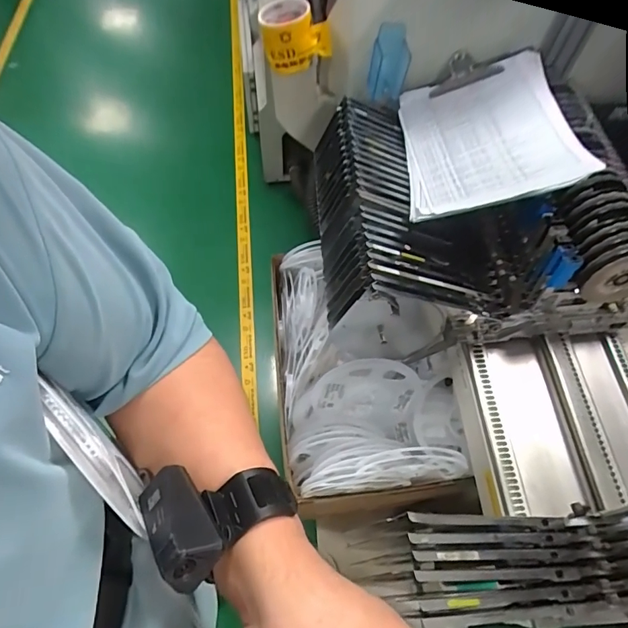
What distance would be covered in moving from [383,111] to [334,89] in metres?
0.120

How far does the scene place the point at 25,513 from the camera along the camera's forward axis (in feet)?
0.640

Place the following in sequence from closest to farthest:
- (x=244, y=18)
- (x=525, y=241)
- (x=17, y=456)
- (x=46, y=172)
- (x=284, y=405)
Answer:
(x=17, y=456)
(x=46, y=172)
(x=525, y=241)
(x=284, y=405)
(x=244, y=18)

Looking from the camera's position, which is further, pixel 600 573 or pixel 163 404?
pixel 600 573

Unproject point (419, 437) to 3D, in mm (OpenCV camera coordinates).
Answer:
(179, 210, 750)

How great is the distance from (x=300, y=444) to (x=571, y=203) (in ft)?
1.809

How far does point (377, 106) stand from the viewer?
0.762 meters

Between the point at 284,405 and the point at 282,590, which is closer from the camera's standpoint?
the point at 282,590

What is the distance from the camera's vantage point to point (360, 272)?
0.595 meters

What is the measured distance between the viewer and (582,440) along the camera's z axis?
0.618 meters

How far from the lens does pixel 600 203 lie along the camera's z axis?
59.4cm

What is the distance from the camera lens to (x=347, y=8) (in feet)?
2.178

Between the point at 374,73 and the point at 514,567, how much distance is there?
710mm

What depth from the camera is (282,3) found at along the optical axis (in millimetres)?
710

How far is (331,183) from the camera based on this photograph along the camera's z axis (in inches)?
28.42

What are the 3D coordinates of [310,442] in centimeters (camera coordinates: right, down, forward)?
(-0.6, 21.5, 73.5)

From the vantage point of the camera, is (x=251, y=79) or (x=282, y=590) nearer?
(x=282, y=590)

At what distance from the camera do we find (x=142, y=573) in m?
0.299

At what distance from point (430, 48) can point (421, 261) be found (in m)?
0.350

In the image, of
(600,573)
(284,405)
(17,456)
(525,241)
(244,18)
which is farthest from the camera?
(244,18)

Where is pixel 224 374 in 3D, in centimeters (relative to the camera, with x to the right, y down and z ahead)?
(-7.0, 4.8, 34.7)

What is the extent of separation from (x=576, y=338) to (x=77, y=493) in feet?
2.358

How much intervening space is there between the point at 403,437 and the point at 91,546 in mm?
615
